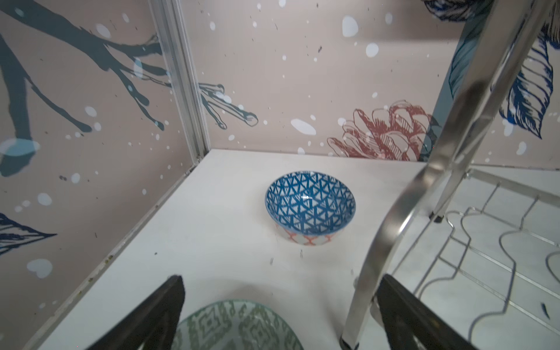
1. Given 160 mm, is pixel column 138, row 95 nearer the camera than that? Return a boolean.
false
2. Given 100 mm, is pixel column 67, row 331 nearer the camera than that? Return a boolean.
false
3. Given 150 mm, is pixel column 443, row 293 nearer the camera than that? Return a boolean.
false
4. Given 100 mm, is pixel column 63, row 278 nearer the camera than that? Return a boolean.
false
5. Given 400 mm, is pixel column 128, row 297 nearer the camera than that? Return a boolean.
true
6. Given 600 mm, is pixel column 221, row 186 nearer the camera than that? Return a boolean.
true
